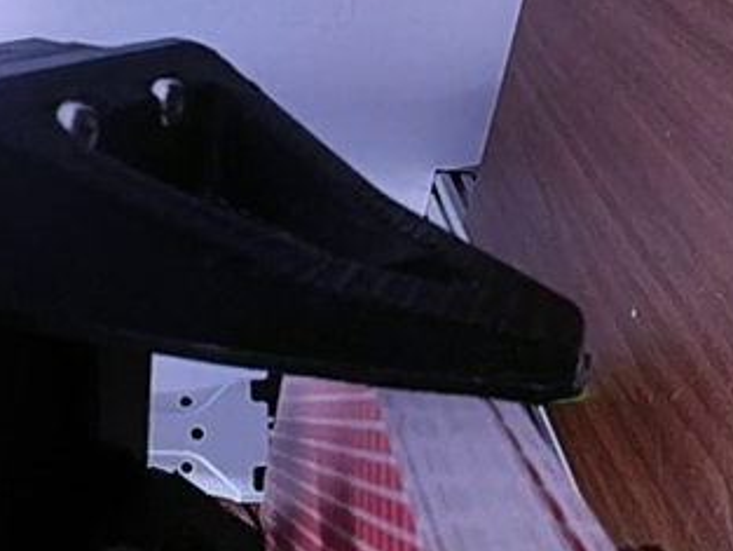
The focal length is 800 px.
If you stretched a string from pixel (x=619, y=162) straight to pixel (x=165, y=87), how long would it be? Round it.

30 cm

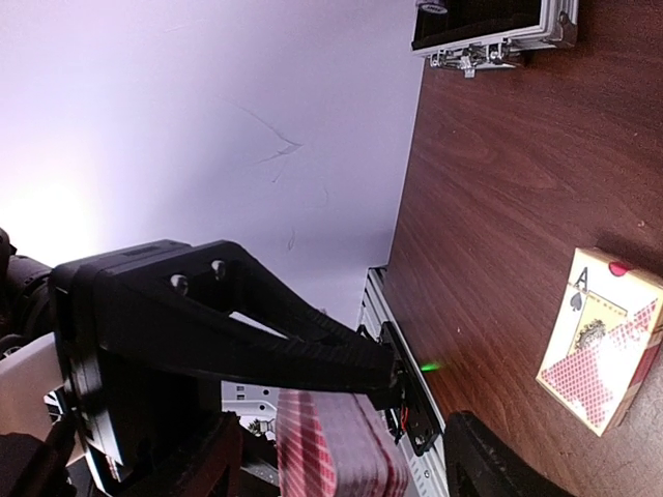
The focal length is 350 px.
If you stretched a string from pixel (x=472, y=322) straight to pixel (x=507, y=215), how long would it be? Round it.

11 cm

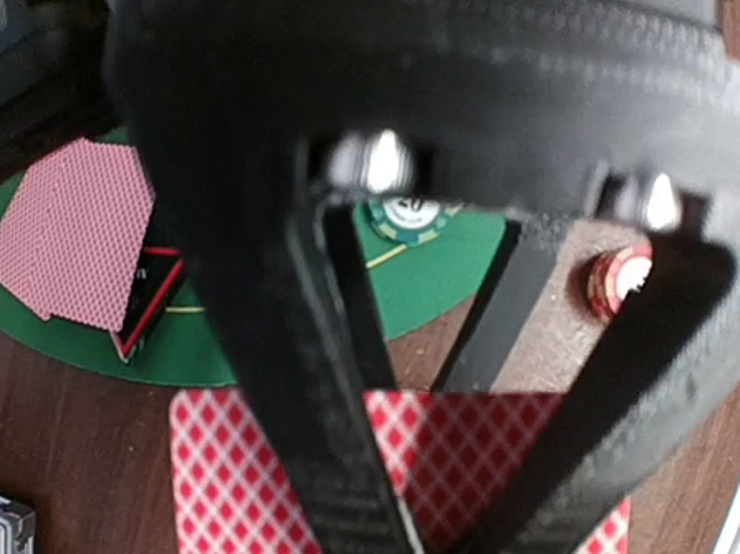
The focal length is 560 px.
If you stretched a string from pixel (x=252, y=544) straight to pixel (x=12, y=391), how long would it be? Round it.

26 cm

